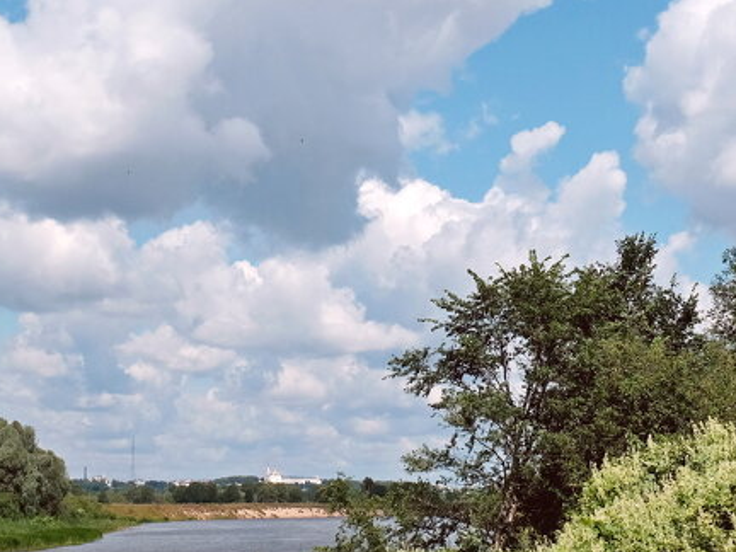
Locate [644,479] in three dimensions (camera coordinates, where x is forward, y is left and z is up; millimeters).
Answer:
(13441, -3543, -2626)

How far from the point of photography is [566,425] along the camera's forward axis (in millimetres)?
17848

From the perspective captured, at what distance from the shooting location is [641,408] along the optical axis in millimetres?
16828

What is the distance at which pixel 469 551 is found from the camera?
1694cm

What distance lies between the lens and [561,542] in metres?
11.0

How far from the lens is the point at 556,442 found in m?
17.1

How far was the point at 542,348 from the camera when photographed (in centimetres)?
1855

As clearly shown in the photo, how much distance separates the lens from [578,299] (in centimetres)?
1881

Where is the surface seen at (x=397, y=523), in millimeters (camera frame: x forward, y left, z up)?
(17730, -508, -4222)

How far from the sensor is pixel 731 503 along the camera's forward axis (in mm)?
10295

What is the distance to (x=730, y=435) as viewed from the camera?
13.3 meters

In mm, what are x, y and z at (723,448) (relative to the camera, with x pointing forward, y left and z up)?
(12478, -4211, -2071)
